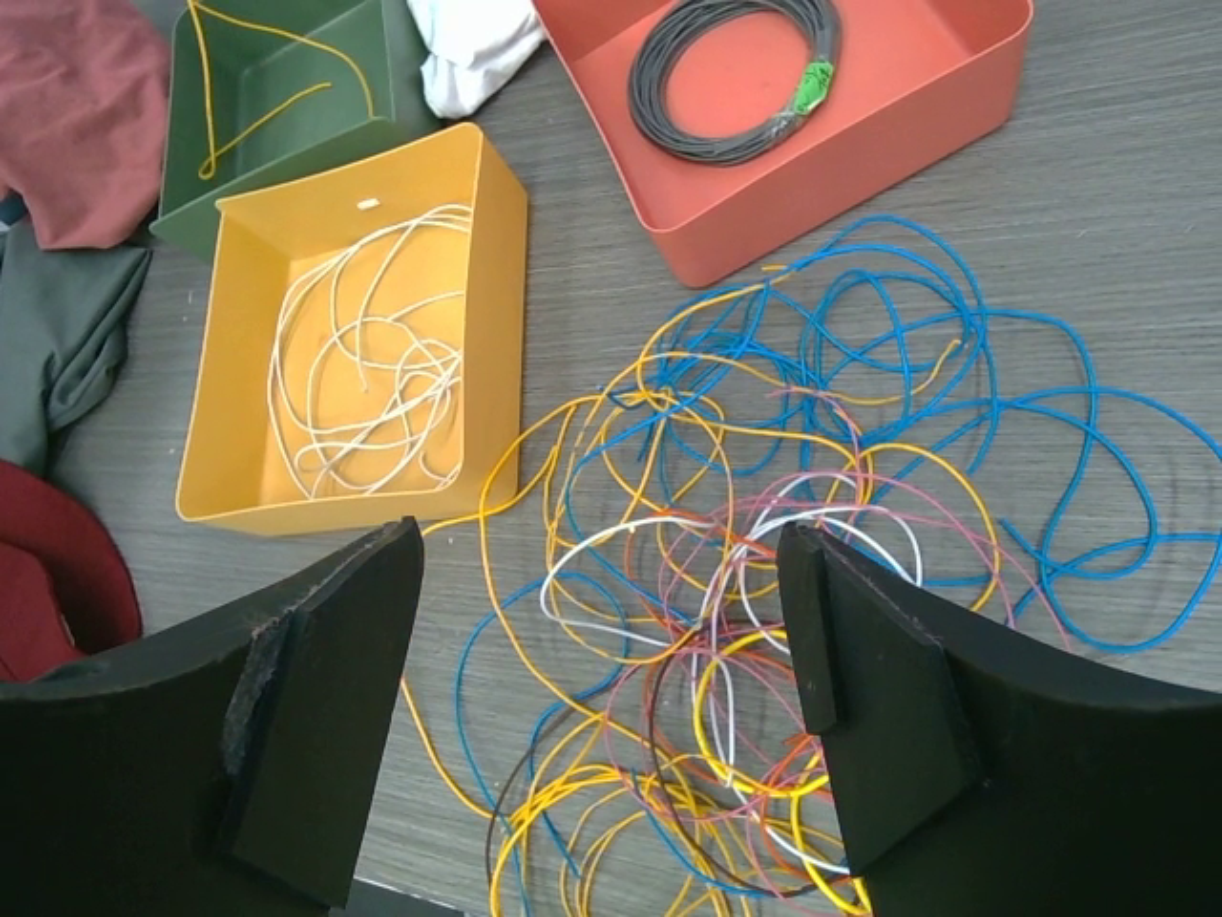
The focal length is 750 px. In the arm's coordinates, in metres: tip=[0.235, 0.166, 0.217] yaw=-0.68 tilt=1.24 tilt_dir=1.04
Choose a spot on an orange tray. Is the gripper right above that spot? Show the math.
Orange tray: pixel (711, 218)
Going straight down, the gripper lands at: (779, 638)
Offset right in the picture: about -0.010 m
Offset up in the picture: about 0.179 m
Picture right, in the arm's axes = (cos(yaw), sin(yaw)) = (cos(-0.68), sin(-0.68)) = (0.778, -0.629)
Picture up, in the arm's axes = (-sin(yaw), cos(yaw)) = (0.629, 0.778)
Move = offset right * picture right + offset up * picture up = -0.010 * (0.778, -0.629) + 0.179 * (0.629, 0.778) = (0.105, 0.146) m
Goal = tip + move = (0.235, 0.166) + (0.105, 0.146) = (0.340, 0.312) m
Length of the move = sqrt(0.105^2 + 0.146^2) = 0.180 m
Lined up (within 0.02 m)? 0.180 >= 0.02, so no
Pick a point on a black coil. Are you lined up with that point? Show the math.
Black coil: pixel (659, 42)
Going straight down, the gripper lands at: (779, 638)
Offset right in the picture: about -0.045 m
Offset up in the picture: about 0.337 m
Picture right, in the arm's axes = (cos(yaw), sin(yaw)) = (cos(-0.68), sin(-0.68)) = (0.778, -0.629)
Picture up, in the arm's axes = (-sin(yaw), cos(yaw)) = (0.629, 0.778)
Move = offset right * picture right + offset up * picture up = -0.045 * (0.778, -0.629) + 0.337 * (0.629, 0.778) = (0.177, 0.290) m
Goal = tip + move = (0.235, 0.166) + (0.177, 0.290) = (0.412, 0.456) m
Length of the move = sqrt(0.177^2 + 0.290^2) = 0.340 m
Lined up (within 0.02 m)? 0.340 >= 0.02, so no
